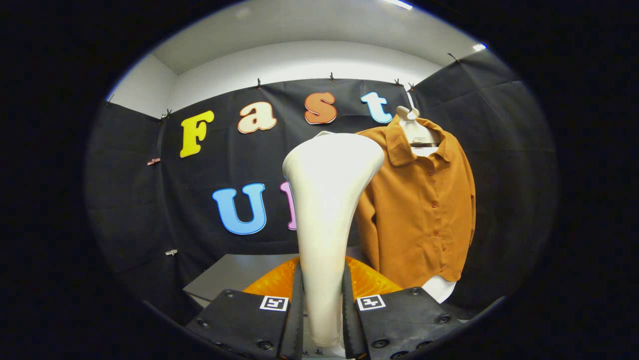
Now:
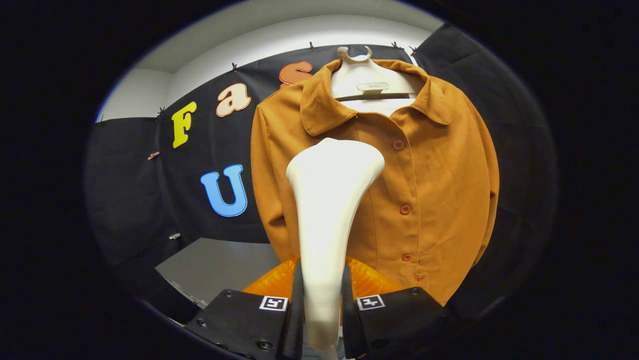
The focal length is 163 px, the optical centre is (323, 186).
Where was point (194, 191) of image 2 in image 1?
[203, 207]
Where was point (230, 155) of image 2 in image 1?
[251, 173]
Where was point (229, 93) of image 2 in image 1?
[254, 110]
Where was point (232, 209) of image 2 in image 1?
[248, 227]
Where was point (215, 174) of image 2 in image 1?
[232, 191]
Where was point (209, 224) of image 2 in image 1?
[216, 241]
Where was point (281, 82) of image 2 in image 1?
[306, 109]
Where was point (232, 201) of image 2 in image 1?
[249, 219]
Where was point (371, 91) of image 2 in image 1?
[418, 142]
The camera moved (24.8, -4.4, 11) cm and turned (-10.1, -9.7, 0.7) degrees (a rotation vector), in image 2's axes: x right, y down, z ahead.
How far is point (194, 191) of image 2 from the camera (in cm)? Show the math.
Match in image 1: (203, 207)
Lens distortion: too large to triangulate
Depth ~ 83.9 cm
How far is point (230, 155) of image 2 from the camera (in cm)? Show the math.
Match in image 1: (251, 173)
Lens distortion: too large to triangulate
Depth ~ 77.5 cm
